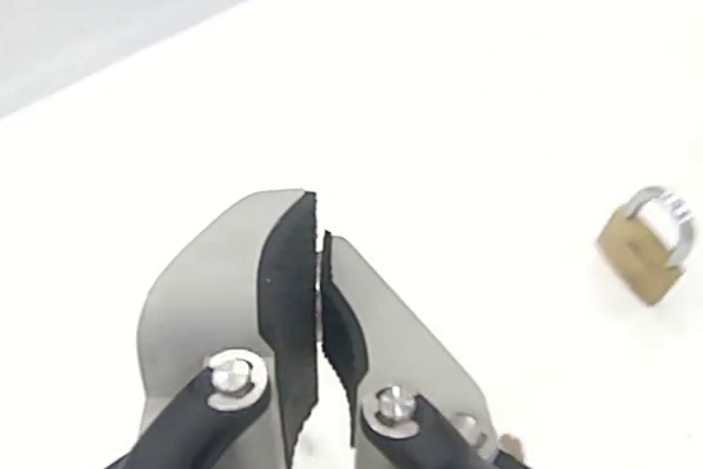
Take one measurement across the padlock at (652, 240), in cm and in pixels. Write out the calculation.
Physical size ~ 4.3 cm
Endpoints: (618, 206), (683, 271)
Apparent size = sqrt((683 - 618)**2 + (271 - 206)**2) = 92 px
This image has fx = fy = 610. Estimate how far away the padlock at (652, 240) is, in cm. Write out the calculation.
Distance from the camera = focal length * physical size / apparent size = 610 * 4.3 / 92 = 28.5 cm
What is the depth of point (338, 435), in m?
0.29
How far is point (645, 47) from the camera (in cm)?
41.0
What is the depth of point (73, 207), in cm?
36.7
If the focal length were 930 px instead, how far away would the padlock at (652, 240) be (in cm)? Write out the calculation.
Distance from the camera = focal length * physical size / apparent size = 930 * 4.3 / 92 = 43.5 cm
